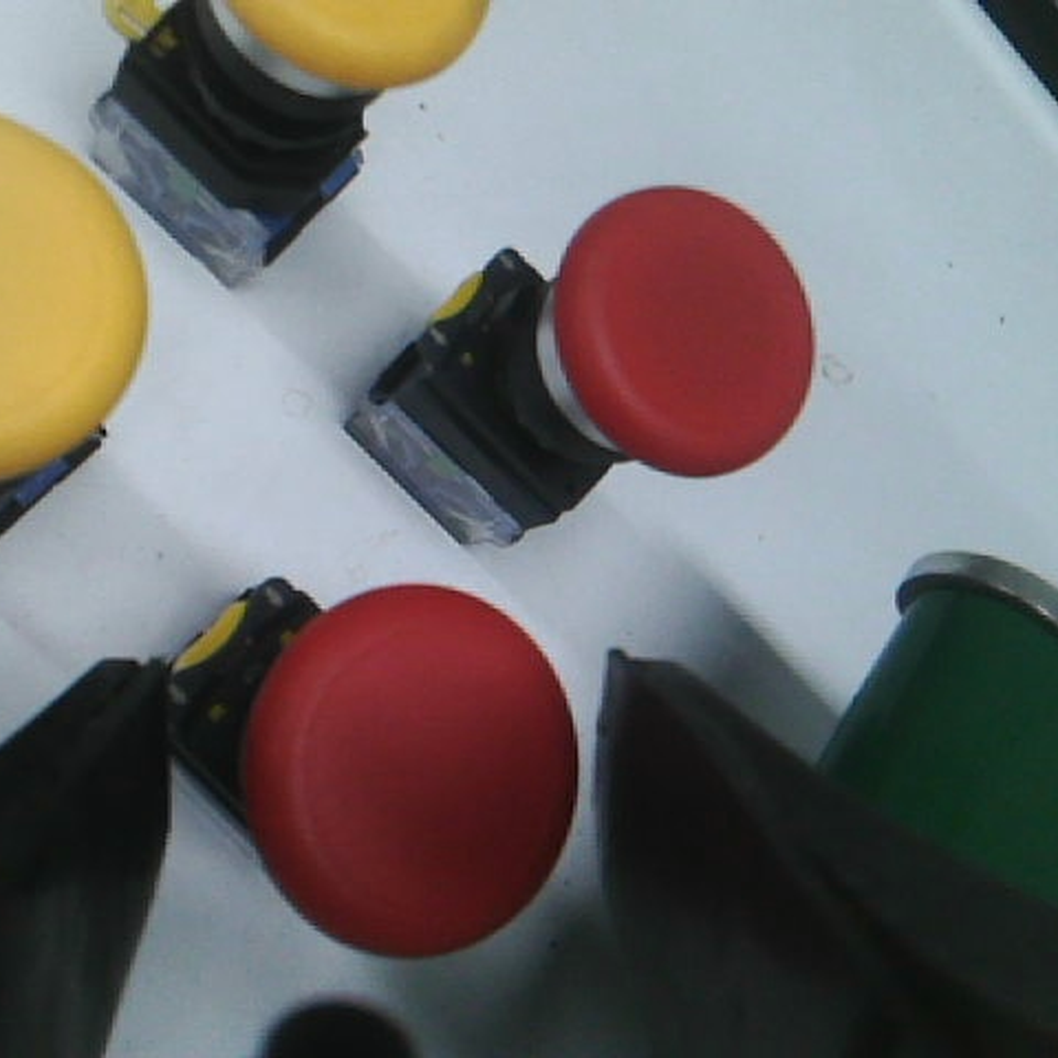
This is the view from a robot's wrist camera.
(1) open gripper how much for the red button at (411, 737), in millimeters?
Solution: Approximately 37 millimeters
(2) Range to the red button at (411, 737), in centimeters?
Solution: Approximately 11.3 centimeters
